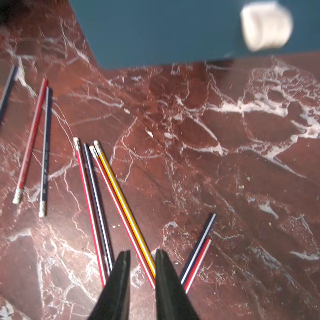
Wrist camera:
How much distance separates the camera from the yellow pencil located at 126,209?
Estimated at 23.9 cm.
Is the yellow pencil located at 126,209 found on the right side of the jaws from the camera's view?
No
